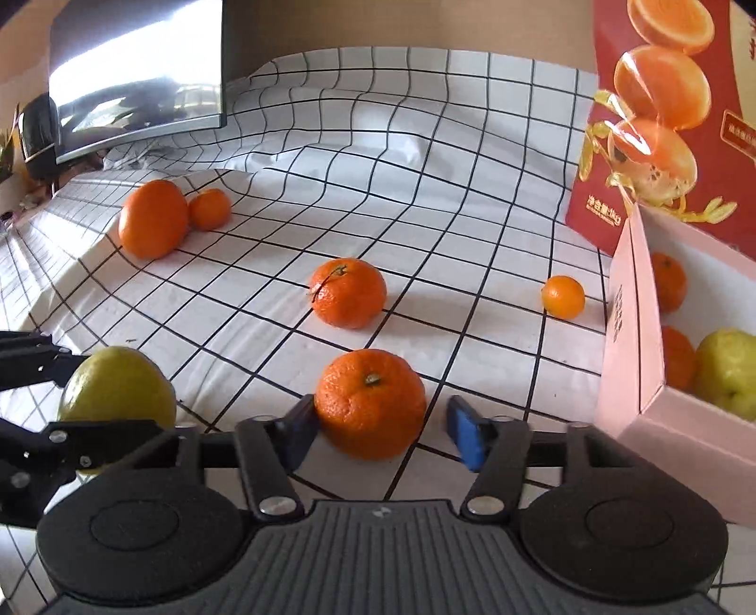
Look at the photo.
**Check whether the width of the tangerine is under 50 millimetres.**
yes

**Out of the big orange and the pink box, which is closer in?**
the pink box

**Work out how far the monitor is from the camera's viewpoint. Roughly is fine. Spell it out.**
three hundred sixteen millimetres

